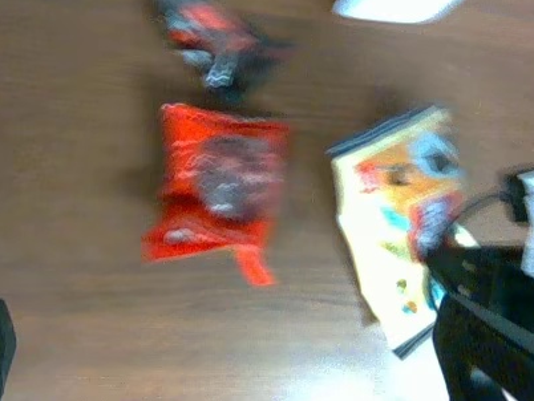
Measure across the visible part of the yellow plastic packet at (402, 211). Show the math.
Real span ≈ 21.6 cm
Endpoints: (384, 123), (428, 333)
Apparent span = √((428 - 384)² + (333 - 123)²) = 215 px
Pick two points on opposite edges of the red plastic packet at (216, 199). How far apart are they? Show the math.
Real span ≈ 11.2 cm
Endpoints: (209, 250), (228, 116)
Apparent span = √((228 - 209)² + (250 - 116)²) = 135 px
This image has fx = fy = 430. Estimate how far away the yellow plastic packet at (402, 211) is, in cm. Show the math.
Depth = focal length · real span / apparent span = 430 · 21.6 / 215 = 43.2 cm
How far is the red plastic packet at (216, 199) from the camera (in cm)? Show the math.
Depth = focal length · real span / apparent span = 430 · 11.2 / 135 = 35.7 cm
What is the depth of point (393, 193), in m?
0.417
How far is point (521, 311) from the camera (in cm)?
30.3
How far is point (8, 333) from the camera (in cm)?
9.6
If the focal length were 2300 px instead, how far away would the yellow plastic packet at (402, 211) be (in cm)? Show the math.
Depth = focal length · real span / apparent span = 2300 · 21.6 / 215 = 231.1 cm
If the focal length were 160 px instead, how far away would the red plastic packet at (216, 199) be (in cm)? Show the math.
Depth = focal length · real span / apparent span = 160 · 11.2 / 135 = 13.3 cm
